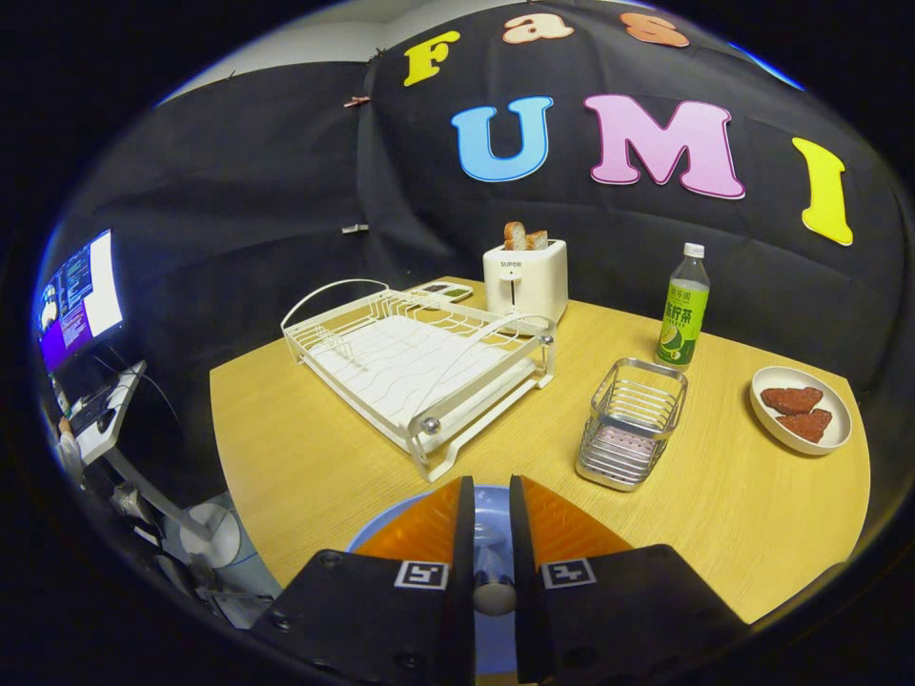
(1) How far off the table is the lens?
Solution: 263 mm
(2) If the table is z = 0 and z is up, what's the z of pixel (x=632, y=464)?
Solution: 29 mm
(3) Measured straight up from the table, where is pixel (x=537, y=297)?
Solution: 90 mm
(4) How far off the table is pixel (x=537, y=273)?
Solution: 135 mm
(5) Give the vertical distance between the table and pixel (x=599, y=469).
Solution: 19 mm
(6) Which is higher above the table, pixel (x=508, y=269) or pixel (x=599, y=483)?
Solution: pixel (x=508, y=269)
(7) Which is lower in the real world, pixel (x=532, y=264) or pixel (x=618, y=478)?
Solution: pixel (x=618, y=478)
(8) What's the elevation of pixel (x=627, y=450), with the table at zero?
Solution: 40 mm
